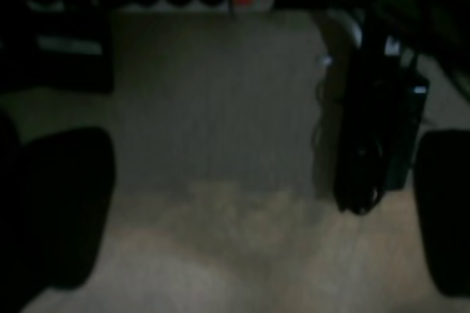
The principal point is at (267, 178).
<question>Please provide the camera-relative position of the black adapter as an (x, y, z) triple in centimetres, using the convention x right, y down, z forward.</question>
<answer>(16.7, -7.1, 60.4)</answer>
